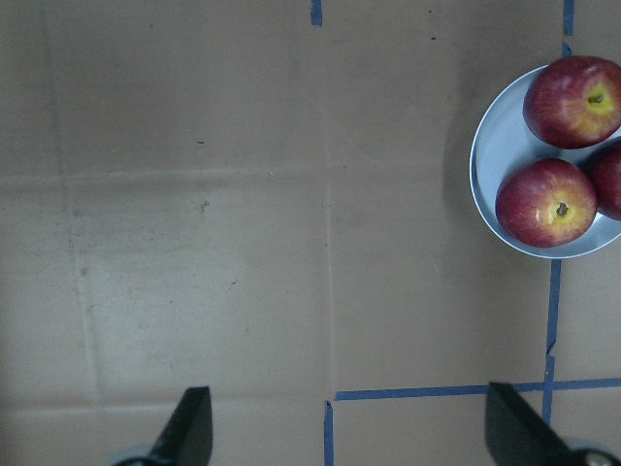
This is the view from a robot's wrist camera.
**Question:** Along the tool's pointing axis, how far past the tip is the apple at (572,101) in centimetres?
**Answer:** Along the tool axis, the apple at (572,101) sits beyond the tool tip by 22.2cm.

**Question:** Do I correct left or right to get aligned with the plate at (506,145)?
**Answer:** In the photo, the plate is found to the right of the gripper.

**Question:** in my own camera frame should I move up or down so I'm pointing straight at the plate
**Answer:** In my own camera frame, to point at the plate I have to go up.

**Question:** Forward distance along the tool axis, fingertips to the plate in centimetres?
**Answer:** The fingertips would draw even with the plate after a forward move of 28.7cm.

**Question:** Left or right: where is the apple at (572,101) relative to the jaws?
**Answer:** To reach the apple at (572,101), the hand has to go right.

**Question:** For the gripper to line up with the apple at (572,101), what vertical move in the gripper's frame is needed in centimetres?
**Answer:** In the wrist view, the vertical jog that puts the tool tip in line with the apple at (572,101) is 14.4cm up.

